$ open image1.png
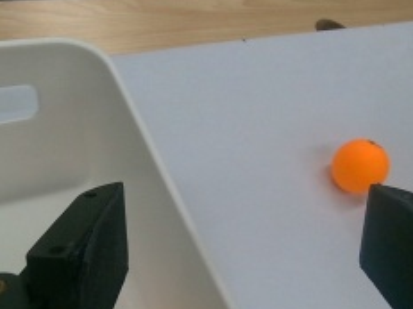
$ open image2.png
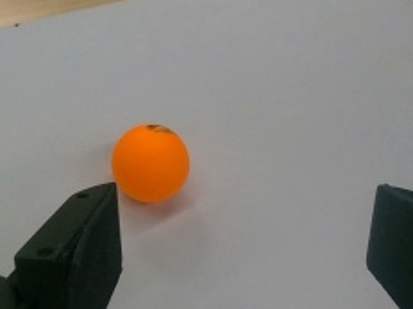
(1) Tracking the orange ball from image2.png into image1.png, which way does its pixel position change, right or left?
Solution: right
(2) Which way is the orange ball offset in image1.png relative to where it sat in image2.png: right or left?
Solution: right
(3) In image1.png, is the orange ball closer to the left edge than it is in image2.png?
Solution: no
